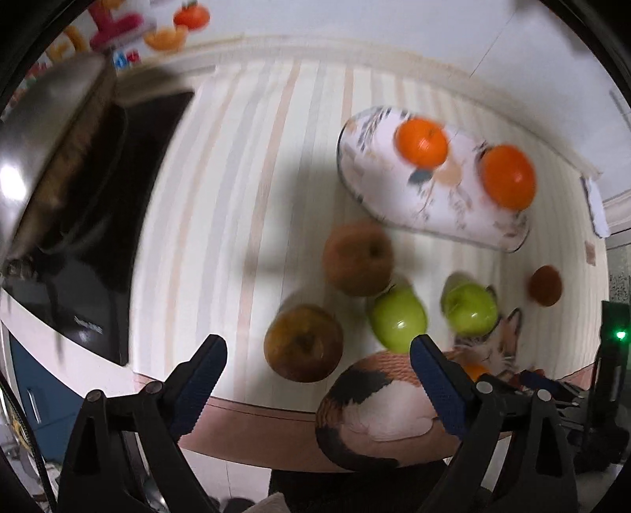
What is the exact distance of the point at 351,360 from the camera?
225 mm

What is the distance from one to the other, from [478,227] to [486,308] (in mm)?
109

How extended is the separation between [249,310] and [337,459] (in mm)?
195

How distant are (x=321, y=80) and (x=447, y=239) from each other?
28.0cm

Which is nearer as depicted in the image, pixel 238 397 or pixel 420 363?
pixel 420 363

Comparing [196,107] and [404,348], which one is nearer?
[404,348]

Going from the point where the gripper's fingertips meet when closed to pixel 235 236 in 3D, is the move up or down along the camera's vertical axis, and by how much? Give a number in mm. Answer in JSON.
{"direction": "up", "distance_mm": 67}

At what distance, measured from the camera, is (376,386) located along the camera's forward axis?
22.2cm

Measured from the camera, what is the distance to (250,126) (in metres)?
0.257

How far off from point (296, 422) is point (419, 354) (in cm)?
18.1

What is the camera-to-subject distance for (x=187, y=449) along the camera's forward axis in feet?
0.654

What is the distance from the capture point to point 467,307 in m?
0.191

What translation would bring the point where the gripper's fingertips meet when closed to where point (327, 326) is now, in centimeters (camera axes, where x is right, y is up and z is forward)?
(0.9, -1.1, 5.1)

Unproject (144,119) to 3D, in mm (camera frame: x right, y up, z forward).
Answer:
(-268, 231, 252)

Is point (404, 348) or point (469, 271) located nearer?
point (404, 348)

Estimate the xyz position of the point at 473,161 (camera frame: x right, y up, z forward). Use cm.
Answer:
(21.4, 14.4, 25.6)

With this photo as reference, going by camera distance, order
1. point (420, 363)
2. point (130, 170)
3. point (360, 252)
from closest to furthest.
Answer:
point (420, 363) < point (360, 252) < point (130, 170)

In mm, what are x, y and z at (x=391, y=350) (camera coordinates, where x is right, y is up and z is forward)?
(63, -70, 191)

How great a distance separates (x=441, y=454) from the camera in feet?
0.690

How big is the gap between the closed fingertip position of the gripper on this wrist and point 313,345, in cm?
4.7

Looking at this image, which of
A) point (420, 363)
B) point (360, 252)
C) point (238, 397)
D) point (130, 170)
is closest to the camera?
point (420, 363)

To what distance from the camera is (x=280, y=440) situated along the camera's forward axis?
0.209m

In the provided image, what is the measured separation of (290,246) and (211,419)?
209 mm

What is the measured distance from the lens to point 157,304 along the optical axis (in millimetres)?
223

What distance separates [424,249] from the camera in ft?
0.800

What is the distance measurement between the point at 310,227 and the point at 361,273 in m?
0.088

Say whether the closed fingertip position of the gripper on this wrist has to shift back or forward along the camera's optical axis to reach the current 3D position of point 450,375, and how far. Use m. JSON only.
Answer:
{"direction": "back", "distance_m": 0.059}
